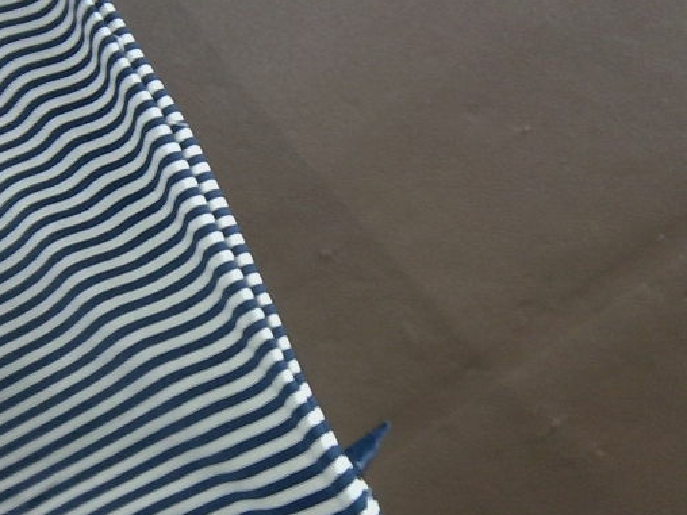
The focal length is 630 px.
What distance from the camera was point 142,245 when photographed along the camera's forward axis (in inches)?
7.78

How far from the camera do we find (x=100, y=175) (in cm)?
20.4

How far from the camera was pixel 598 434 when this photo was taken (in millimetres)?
204

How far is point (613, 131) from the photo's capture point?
0.212 metres

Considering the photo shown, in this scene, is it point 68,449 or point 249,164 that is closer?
point 68,449

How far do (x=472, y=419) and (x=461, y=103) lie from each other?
0.105 m

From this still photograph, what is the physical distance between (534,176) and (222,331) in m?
0.114

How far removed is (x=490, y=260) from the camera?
8.25 inches

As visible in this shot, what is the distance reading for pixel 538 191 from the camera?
21.1 centimetres

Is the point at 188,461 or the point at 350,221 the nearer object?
the point at 188,461

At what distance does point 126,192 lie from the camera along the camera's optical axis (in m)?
0.201

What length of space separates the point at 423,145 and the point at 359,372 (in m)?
0.079

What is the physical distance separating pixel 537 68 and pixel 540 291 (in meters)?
0.076

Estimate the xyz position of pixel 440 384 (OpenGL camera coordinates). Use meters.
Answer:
(0.031, -0.041, -0.206)

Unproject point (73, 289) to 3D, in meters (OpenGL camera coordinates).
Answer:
(-0.087, -0.010, -0.198)

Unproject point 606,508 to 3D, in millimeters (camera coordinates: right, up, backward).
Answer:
(83, -79, -202)

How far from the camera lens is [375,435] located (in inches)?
8.12

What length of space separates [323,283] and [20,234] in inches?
3.99

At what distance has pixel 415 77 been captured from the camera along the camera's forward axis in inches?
8.41

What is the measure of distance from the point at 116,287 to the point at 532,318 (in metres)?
0.135
